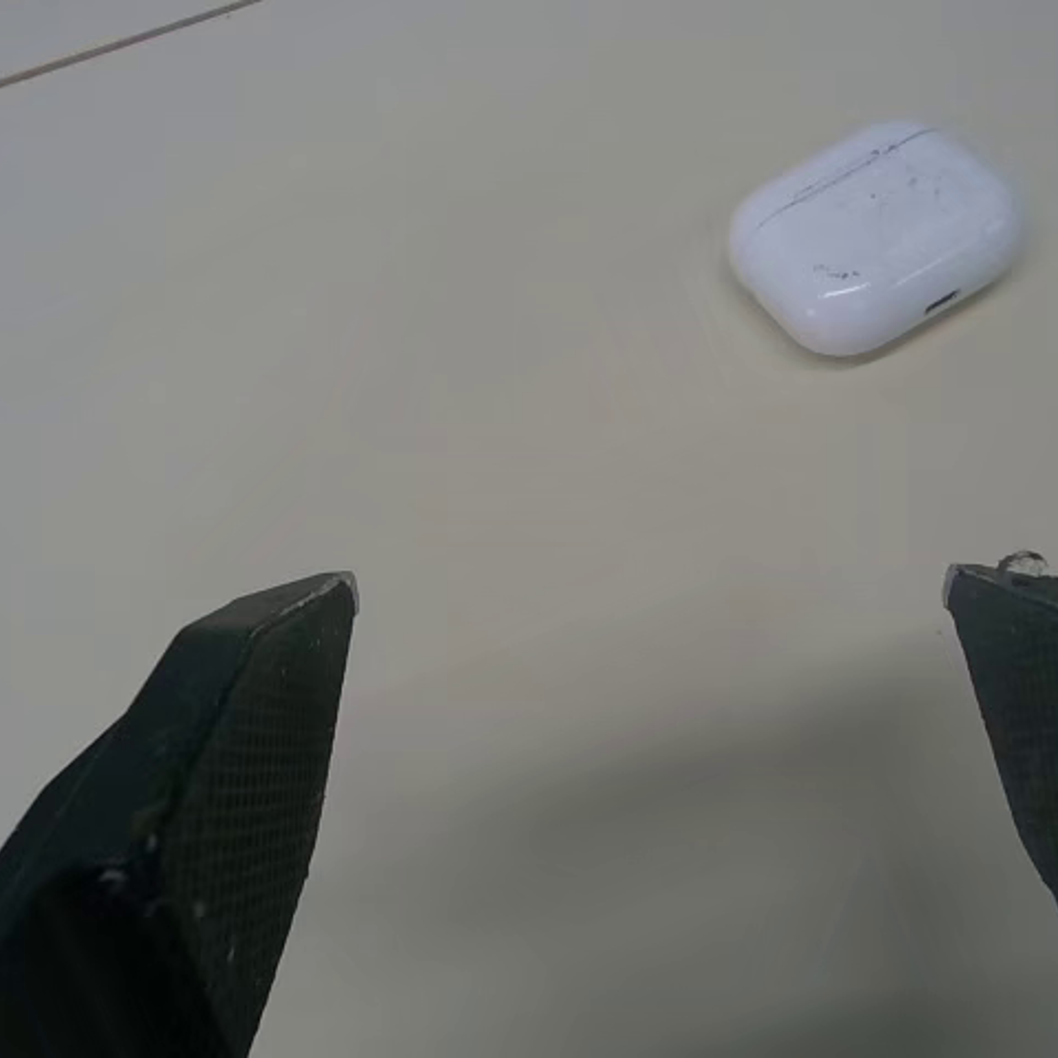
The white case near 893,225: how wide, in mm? Roughly 50 millimeters.
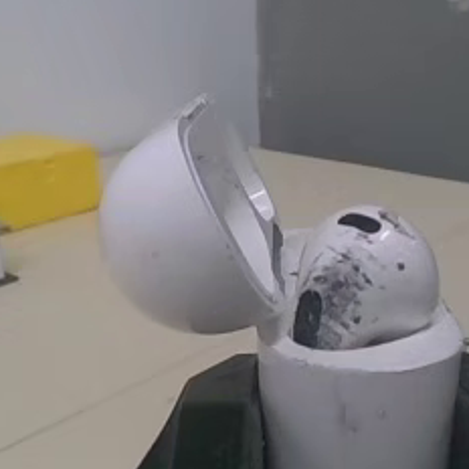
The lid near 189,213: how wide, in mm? Roughly 17 millimeters.
